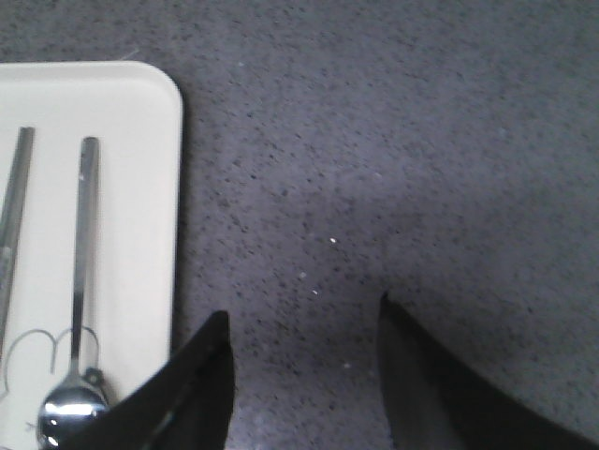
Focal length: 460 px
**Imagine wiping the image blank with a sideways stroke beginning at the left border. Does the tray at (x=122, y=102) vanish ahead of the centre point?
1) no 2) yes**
2

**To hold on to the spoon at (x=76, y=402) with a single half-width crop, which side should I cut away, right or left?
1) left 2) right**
2

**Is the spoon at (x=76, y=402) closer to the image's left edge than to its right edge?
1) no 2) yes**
2

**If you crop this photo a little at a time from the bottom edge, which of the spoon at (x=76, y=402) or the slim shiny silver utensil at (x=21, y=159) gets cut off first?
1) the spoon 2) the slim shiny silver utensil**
1

